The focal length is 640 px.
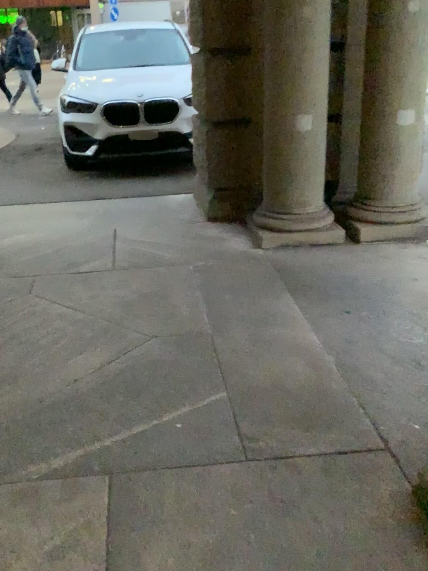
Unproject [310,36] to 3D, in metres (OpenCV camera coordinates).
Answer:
(0.60, -1.55, 3.95)

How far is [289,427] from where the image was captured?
2.46 metres

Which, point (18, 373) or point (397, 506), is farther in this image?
point (18, 373)

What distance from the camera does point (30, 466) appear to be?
7.40ft

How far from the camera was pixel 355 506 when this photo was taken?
208 cm

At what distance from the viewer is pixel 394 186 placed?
443cm

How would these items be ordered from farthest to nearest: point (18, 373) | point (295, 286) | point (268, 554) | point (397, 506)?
point (295, 286) → point (18, 373) → point (397, 506) → point (268, 554)

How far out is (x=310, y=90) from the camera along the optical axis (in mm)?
4087

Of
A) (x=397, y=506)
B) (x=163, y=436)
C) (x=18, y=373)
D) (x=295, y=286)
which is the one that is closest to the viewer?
(x=397, y=506)

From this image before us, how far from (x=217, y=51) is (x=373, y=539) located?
3593 mm

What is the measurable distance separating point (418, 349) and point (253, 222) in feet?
6.11

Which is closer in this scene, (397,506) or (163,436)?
(397,506)

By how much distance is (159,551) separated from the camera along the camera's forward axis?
1910mm

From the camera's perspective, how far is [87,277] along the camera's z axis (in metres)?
3.90

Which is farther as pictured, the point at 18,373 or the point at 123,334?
the point at 123,334

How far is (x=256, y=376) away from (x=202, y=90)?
8.65 feet

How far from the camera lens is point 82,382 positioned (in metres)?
2.78

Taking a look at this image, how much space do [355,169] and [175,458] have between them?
3.18 m

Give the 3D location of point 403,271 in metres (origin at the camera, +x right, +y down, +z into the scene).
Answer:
(1.14, -0.09, 3.90)

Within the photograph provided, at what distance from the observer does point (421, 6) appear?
3.94 metres

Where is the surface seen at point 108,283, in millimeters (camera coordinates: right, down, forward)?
(-628, -13, 3808)

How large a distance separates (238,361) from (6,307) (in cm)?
141

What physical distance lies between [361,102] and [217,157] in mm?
1131
